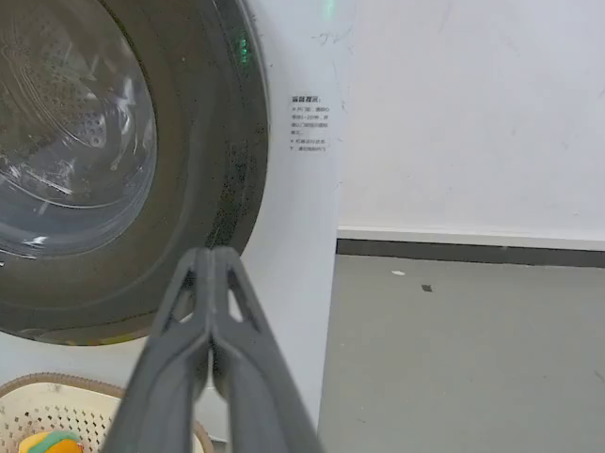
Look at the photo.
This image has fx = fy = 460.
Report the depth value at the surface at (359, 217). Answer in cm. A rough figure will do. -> 101 centimetres.
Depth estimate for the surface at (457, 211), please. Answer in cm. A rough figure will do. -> 100 centimetres.
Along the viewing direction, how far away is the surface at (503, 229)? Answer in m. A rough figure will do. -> 1.02 metres.
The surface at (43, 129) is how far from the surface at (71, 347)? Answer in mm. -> 270 millimetres.
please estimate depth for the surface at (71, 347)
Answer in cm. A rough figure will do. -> 53 centimetres.
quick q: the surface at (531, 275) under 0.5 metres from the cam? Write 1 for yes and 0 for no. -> 0
